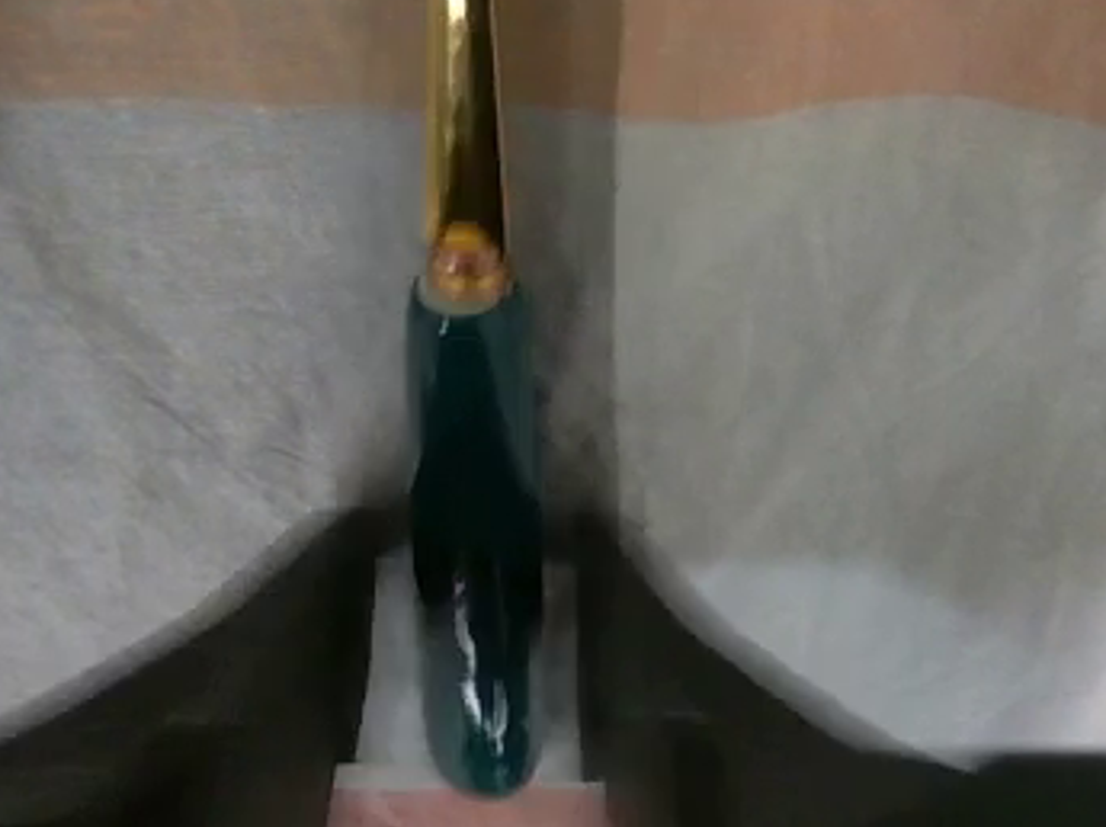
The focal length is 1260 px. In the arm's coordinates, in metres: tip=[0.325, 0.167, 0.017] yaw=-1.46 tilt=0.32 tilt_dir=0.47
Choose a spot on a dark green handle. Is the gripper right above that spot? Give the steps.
Dark green handle: at (485, 552)
Going straight down, the gripper lands at: (469, 543)
Gap right in the image ≈ 0.004 m
Gap up in the image ≈ 0.012 m
Image right, in the arm's axes = (cos(yaw), sin(yaw)) = (cos(-1.46), sin(-1.46)) = (0.111, -0.994)
Image up, in the arm's axes = (-sin(yaw), cos(yaw)) = (0.994, 0.111)
Move = gap right × image right + gap up × image up = 0.004 × (0.111, -0.994) + 0.012 × (0.994, 0.111) = (0.012, -0.003) m
Goal = tip + move = (0.325, 0.167) + (0.012, -0.003) = (0.337, 0.164) m
Distance to move = √(0.012² + (-0.003)²) = 0.012 m
Lined up (within 0.02 m)? 0.012 < 0.02, so yes
